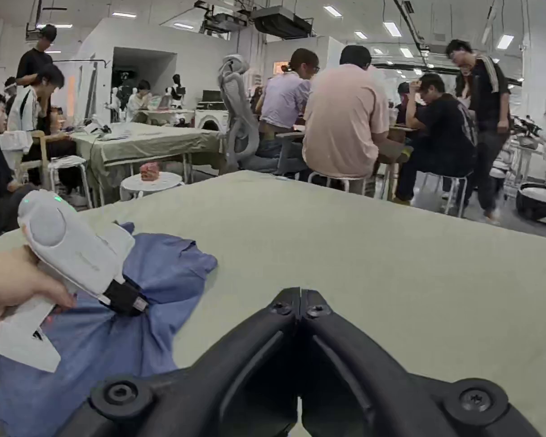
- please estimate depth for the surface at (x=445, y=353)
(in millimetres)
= 315
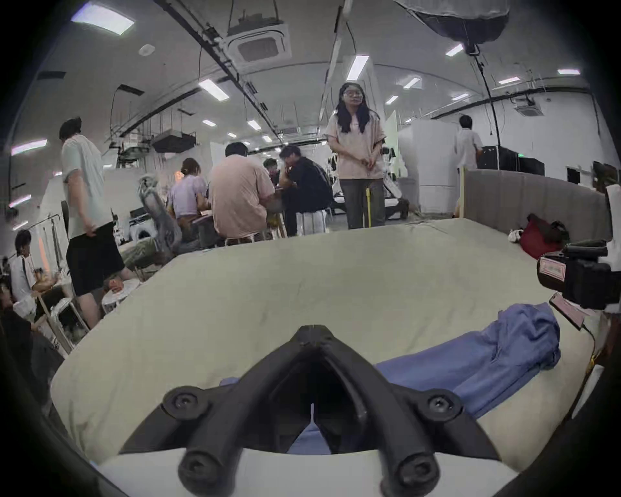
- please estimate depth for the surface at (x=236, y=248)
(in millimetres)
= 1003
